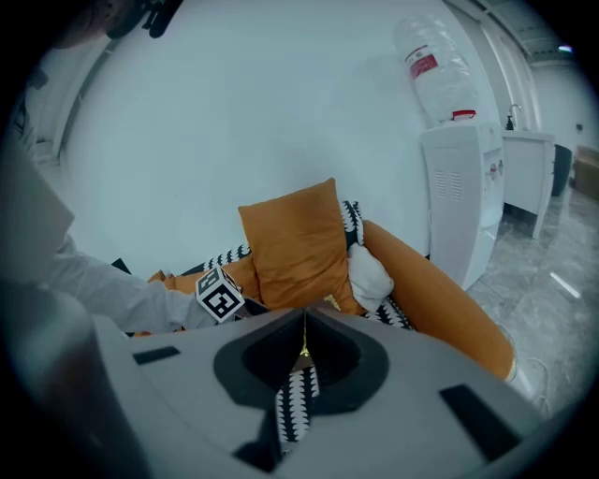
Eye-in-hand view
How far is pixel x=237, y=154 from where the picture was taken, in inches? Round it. 20
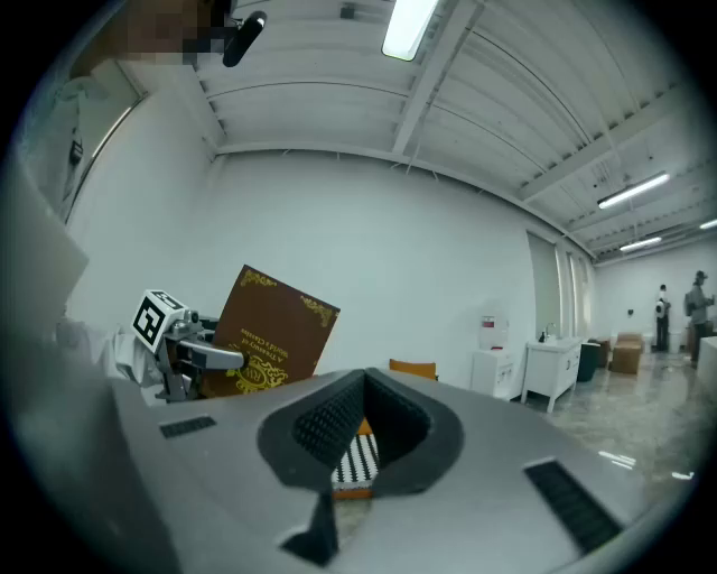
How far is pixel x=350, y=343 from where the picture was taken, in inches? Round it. 51
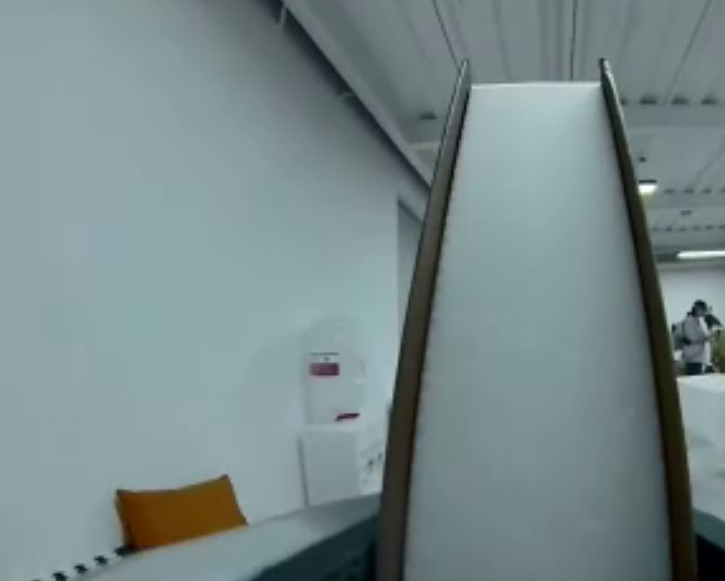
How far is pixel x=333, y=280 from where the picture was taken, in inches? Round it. 88
